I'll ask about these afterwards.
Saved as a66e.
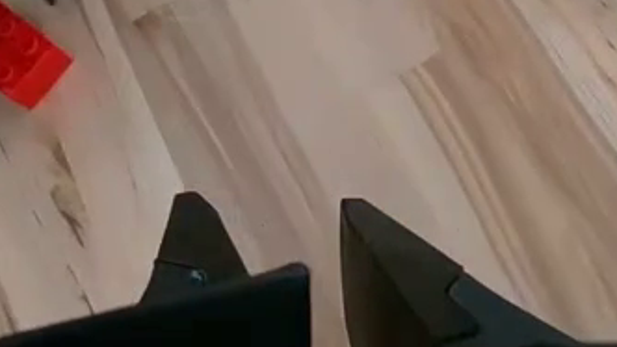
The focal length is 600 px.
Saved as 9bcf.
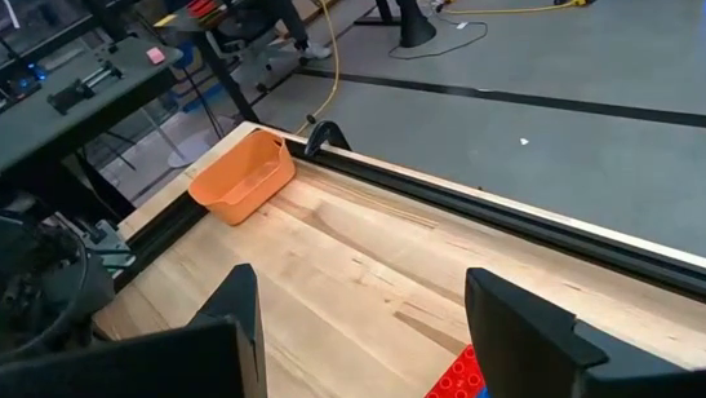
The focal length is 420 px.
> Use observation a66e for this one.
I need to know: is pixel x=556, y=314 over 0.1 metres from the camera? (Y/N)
Y.
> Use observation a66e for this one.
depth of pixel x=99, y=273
0.259 metres.
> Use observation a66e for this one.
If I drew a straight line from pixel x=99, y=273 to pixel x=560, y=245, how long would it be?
0.187 metres.
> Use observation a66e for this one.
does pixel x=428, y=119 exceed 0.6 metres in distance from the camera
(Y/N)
N.
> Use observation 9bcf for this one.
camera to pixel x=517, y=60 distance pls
2.337 metres.
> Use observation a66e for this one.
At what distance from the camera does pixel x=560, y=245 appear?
0.239 metres.
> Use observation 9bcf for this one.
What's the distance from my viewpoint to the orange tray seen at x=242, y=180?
0.707 metres.
